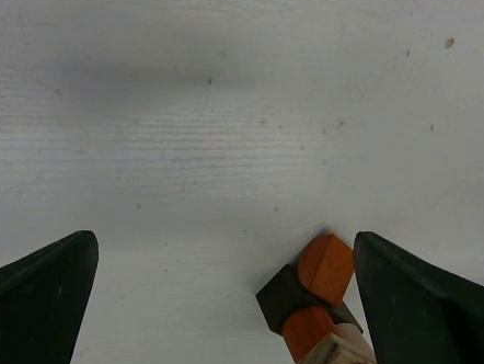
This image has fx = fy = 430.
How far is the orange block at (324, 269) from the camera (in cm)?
25.4
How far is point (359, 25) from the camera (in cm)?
20.5
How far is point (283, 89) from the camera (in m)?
0.21
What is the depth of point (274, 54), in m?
0.20
